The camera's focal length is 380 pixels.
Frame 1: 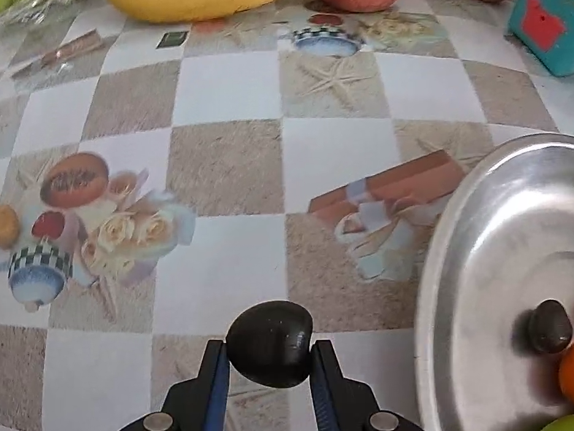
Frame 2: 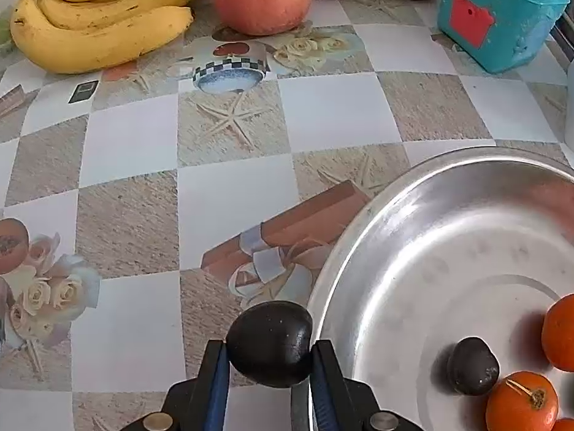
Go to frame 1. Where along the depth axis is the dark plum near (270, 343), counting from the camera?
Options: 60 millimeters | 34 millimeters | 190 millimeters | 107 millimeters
107 millimeters
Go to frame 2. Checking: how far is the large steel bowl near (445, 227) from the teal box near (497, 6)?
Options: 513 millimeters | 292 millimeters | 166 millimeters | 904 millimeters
166 millimeters
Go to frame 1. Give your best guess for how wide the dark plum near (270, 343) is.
25 millimeters.
